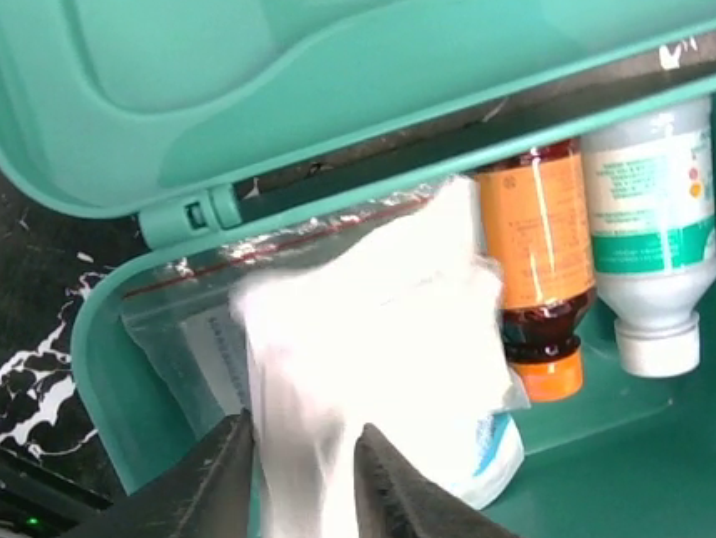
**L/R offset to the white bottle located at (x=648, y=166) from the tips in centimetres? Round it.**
To line the gripper up with the white bottle located at (x=648, y=166), it needs to move 11cm to the right.

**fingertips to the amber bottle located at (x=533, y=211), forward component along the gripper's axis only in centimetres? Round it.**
The forward offset of the amber bottle located at (x=533, y=211) from the gripper's fingertips along the approach axis is 10cm.

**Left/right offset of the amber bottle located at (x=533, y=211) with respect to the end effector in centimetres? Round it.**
With respect to the gripper tips, the lateral displacement of the amber bottle located at (x=533, y=211) is 8cm to the right.

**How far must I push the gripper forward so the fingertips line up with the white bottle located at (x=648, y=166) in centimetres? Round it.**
The gripper's remaining advance to be level with the white bottle located at (x=648, y=166) is 11cm.

